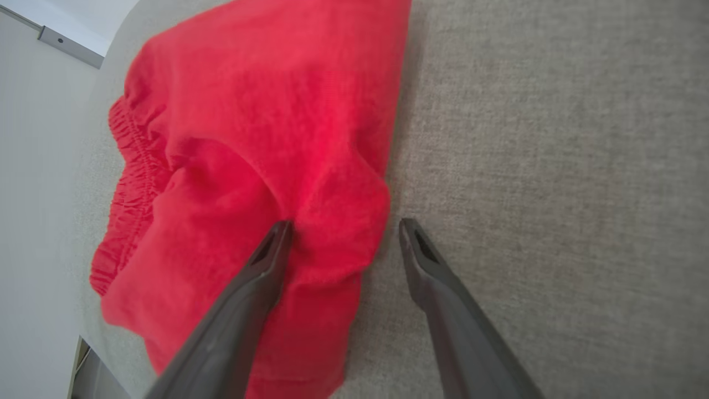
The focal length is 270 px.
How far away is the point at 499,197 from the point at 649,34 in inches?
2.99

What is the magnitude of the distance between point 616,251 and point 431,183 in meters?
0.056

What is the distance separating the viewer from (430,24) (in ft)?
0.369

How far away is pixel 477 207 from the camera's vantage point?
0.295 feet

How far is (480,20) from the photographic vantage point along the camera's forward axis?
0.106m

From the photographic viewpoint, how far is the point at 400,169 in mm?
101

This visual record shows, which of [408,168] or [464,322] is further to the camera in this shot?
[408,168]

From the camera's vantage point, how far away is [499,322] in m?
0.081

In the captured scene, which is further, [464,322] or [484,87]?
[484,87]

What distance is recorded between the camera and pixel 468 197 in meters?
0.091

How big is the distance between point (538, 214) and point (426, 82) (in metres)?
0.063

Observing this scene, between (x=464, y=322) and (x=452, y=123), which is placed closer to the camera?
(x=464, y=322)

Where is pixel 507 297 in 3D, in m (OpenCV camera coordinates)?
(0.047, 0.030, 0.082)

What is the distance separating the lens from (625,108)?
81 mm

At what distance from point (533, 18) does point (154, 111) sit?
0.184 metres

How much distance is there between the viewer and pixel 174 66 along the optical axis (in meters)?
0.132

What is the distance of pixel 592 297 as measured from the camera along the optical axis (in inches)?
2.92

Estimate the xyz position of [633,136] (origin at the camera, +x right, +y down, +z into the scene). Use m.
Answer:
(0.086, -0.019, 0.079)

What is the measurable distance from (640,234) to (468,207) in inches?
1.83

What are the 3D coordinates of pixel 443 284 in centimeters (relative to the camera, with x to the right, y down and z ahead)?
(2.5, 2.3, 7.4)

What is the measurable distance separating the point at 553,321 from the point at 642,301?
0.92 inches
